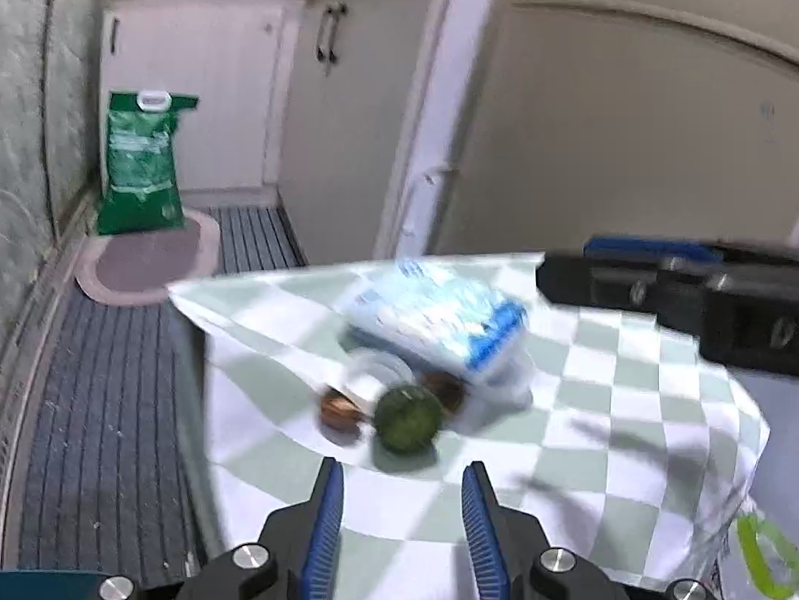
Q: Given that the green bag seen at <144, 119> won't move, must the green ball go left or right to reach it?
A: Left.
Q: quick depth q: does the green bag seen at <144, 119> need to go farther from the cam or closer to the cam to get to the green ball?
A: Closer.
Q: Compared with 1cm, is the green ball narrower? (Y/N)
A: N.
